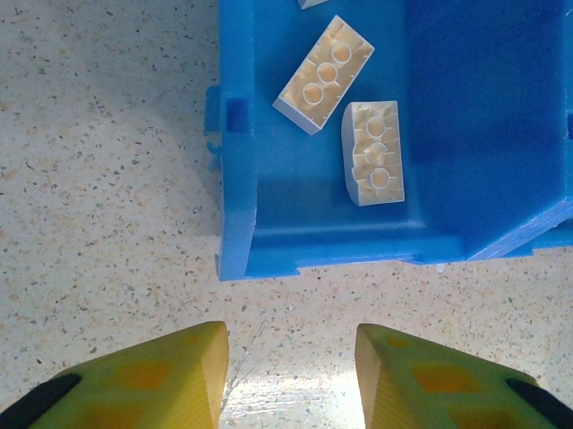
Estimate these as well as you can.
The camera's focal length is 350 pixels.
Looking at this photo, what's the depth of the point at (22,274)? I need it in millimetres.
194 mm.
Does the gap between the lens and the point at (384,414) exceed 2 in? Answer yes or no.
Yes.
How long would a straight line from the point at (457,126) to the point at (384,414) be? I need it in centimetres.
18.1 cm.
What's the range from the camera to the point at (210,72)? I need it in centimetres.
21.6 cm.
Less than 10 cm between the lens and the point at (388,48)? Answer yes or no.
No.
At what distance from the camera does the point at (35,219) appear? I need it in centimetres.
19.5 cm.
